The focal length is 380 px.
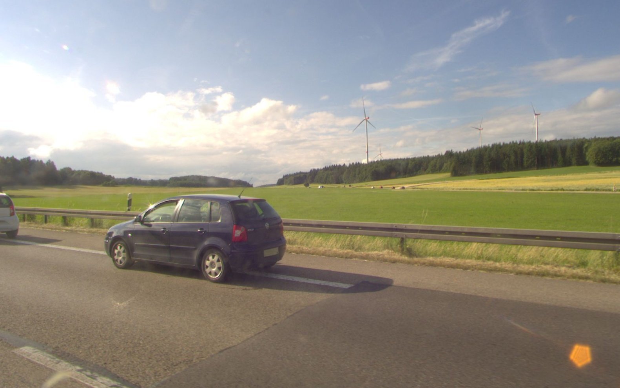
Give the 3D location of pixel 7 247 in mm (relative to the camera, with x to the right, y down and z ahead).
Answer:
(-8212, 1385, 10277)

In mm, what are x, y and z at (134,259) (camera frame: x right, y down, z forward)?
(-3403, 1204, 7392)

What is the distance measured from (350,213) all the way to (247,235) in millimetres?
43826

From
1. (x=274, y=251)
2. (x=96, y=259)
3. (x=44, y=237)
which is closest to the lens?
(x=274, y=251)

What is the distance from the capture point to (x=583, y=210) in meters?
45.4

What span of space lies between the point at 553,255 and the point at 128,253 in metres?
10.1

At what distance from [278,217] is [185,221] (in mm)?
1670

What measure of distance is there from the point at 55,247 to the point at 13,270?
3.27 metres

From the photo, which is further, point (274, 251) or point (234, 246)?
point (274, 251)

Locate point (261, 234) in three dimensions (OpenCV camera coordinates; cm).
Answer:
(-82, 65, 652)

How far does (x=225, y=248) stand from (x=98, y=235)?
8939mm

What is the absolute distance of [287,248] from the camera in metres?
7.12

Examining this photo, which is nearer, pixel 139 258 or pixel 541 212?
pixel 139 258

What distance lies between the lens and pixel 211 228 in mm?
6430

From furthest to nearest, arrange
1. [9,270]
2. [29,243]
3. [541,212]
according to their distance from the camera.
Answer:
[541,212], [29,243], [9,270]

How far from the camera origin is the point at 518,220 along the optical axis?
36.0m

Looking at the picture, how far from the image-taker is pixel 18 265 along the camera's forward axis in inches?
305

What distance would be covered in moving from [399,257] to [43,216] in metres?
16.9

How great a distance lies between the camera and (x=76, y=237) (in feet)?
40.5

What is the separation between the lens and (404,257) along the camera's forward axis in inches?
335

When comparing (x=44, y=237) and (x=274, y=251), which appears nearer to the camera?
(x=274, y=251)

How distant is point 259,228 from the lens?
6518 mm

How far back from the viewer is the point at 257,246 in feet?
21.1
